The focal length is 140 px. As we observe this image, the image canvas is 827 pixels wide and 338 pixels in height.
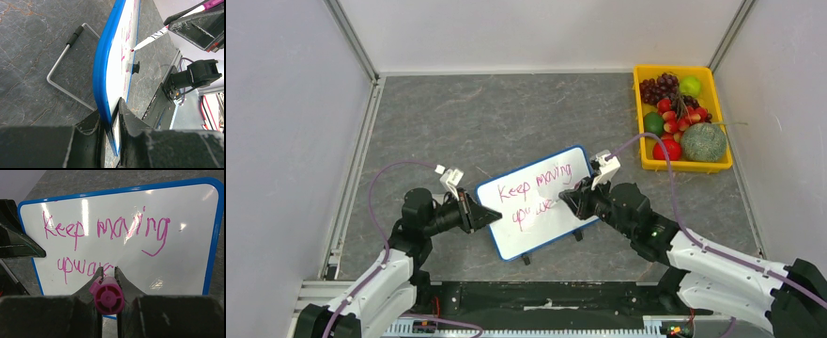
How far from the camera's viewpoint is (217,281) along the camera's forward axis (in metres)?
0.226

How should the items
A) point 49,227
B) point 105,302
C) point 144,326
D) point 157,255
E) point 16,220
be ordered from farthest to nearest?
point 16,220 → point 49,227 → point 157,255 → point 105,302 → point 144,326

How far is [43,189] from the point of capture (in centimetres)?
53.6

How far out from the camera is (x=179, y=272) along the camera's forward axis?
17.5 cm

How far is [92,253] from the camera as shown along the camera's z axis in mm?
215

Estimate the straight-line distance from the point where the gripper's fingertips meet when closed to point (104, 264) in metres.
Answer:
0.066

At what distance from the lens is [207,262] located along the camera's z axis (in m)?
0.159

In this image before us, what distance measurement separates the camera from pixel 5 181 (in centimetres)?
55.8

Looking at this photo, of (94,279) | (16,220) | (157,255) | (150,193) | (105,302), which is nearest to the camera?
(105,302)

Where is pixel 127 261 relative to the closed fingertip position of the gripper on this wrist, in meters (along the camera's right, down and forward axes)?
(0.025, -0.008, 0.050)

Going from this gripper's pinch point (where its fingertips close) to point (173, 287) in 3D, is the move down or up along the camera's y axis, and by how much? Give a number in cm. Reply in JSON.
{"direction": "down", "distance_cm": 2.8}

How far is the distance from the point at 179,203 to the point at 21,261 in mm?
465

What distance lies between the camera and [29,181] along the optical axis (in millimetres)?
607

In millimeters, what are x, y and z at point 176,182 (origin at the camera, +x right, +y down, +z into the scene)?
(71, -77, 146)

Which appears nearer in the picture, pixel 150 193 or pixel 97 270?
pixel 97 270

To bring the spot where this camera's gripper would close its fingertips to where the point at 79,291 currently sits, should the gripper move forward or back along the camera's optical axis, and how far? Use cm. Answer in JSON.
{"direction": "back", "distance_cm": 6.4}

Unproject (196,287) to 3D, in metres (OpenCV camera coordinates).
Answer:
(0.109, 0.042, 0.172)

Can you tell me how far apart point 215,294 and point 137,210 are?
0.624 ft

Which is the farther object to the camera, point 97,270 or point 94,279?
point 97,270

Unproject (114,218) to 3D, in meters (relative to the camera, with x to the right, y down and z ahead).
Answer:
(0.004, -0.048, 0.185)

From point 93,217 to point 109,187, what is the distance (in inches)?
9.88

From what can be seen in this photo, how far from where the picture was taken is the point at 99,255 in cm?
21.2

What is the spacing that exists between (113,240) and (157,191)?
0.083 m

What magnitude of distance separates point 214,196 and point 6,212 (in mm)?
318

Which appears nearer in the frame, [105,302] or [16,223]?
[105,302]

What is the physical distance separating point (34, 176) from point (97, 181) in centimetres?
35.9

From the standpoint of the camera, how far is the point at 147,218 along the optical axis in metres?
0.170
